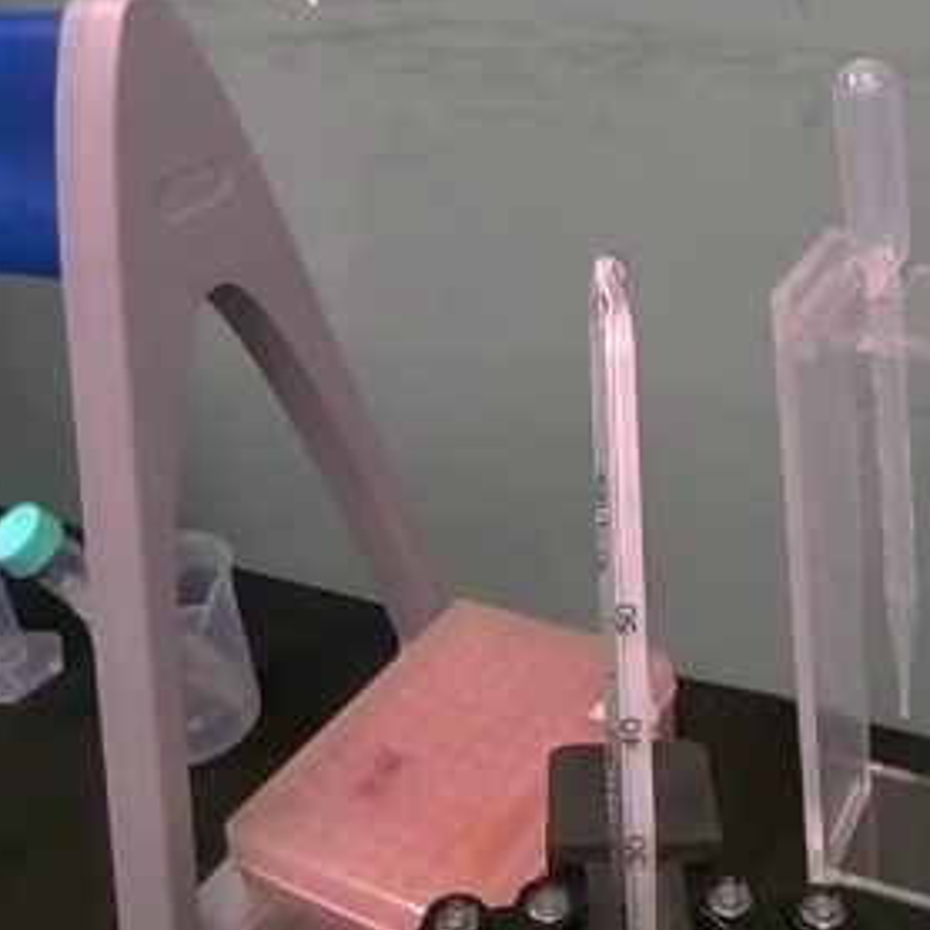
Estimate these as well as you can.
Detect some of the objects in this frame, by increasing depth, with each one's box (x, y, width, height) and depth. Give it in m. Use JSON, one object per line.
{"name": "plastic transfer pipette", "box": [836, 60, 84, 656], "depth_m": 0.294}
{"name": "clear plastic beaker", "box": [177, 532, 84, 234], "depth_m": 0.472}

